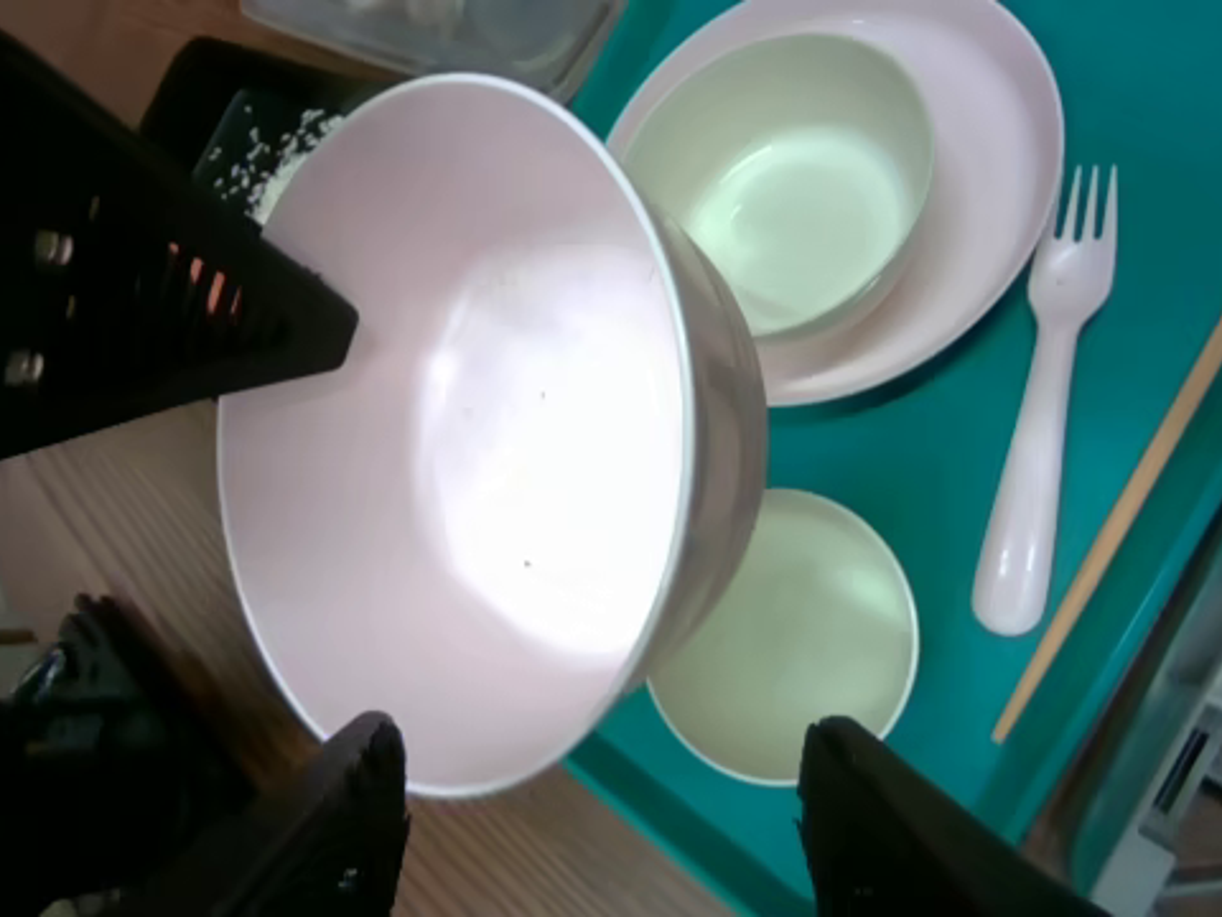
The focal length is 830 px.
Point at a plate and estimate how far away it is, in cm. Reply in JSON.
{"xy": [968, 52], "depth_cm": 29.9}
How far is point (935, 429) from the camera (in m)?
0.294
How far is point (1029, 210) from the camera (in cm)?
27.9
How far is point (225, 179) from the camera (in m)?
0.539
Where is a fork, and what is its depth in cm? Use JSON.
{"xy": [1075, 258], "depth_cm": 27.7}
